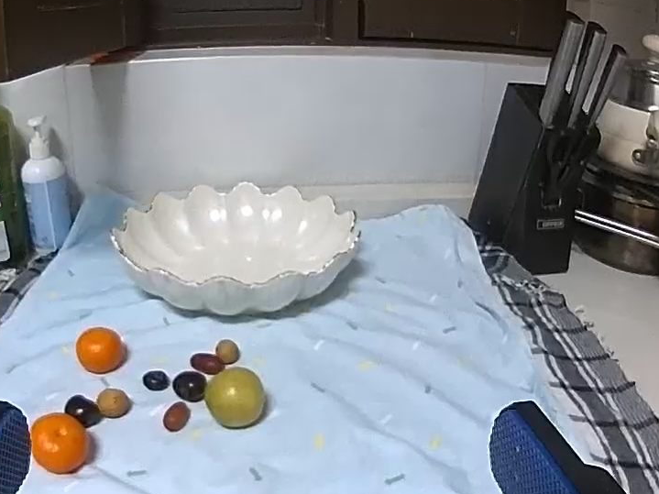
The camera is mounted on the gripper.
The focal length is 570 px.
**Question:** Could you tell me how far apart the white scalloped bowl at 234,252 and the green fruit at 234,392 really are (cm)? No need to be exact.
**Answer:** Estimated: 31 centimeters.

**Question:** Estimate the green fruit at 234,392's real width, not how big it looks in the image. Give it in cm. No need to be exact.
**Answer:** I'd put it at 5 centimeters.

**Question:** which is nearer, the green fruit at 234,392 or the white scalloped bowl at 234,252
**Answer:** The green fruit.

